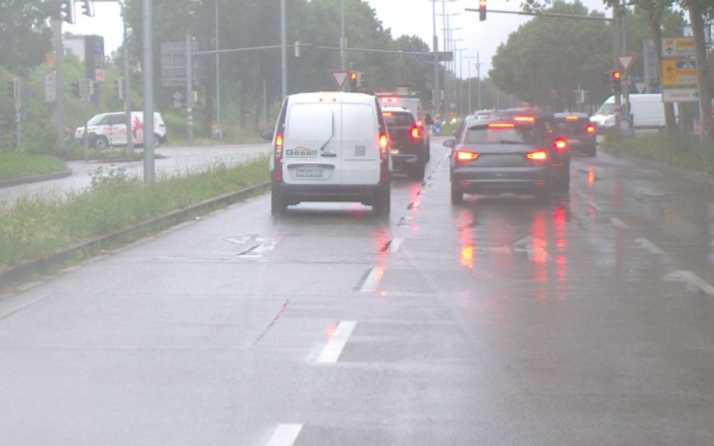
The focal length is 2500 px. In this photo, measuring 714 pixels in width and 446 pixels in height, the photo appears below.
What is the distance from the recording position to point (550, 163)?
41.0 m

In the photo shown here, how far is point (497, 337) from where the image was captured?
57.6 ft

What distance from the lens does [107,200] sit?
27.7m

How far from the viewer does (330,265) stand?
1406 inches

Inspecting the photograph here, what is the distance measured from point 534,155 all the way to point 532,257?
1.66 metres

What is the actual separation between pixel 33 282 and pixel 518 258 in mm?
20309

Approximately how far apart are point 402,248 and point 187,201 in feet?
12.7

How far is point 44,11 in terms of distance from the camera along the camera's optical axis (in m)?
75.4

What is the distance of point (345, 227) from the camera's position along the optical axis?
3575 centimetres

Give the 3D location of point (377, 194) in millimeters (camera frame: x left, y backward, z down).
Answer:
(-295, -35641, -408)

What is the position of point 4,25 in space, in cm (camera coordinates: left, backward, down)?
(1078, -7601, -601)

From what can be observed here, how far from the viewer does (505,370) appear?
15.3 metres

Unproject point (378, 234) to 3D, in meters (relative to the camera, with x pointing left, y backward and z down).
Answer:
(-0.30, -35.81, 0.16)

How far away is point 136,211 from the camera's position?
28217mm

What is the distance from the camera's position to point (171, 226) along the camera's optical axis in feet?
99.3
